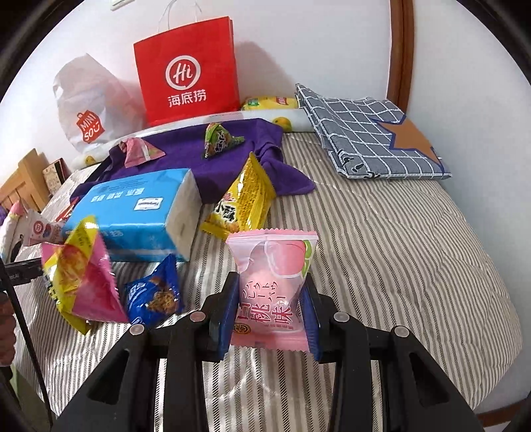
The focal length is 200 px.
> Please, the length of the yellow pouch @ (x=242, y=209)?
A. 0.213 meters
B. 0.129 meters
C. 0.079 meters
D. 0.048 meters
C
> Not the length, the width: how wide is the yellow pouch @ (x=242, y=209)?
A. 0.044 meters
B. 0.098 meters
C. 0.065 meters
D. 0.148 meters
A
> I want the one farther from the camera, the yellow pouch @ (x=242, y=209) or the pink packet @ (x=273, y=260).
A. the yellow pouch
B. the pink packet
A
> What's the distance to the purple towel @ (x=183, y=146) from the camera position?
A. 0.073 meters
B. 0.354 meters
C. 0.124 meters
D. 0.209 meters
B
